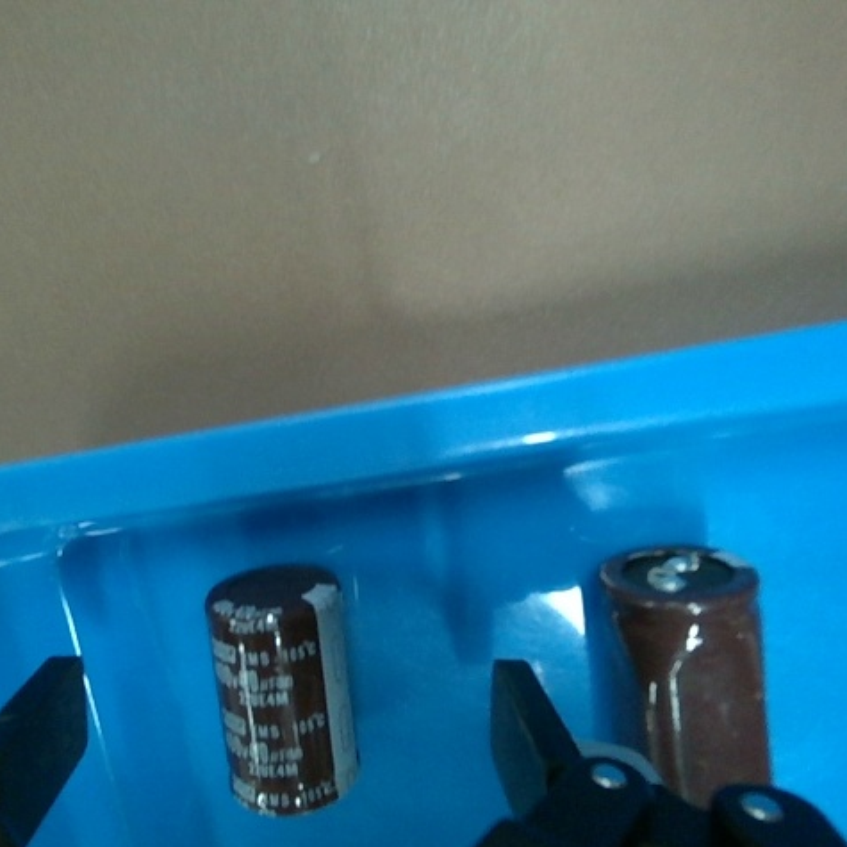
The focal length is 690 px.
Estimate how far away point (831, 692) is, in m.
0.157
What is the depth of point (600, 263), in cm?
14.7
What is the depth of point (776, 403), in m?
0.118
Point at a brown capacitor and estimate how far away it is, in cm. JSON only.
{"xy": [280, 690], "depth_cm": 14.1}
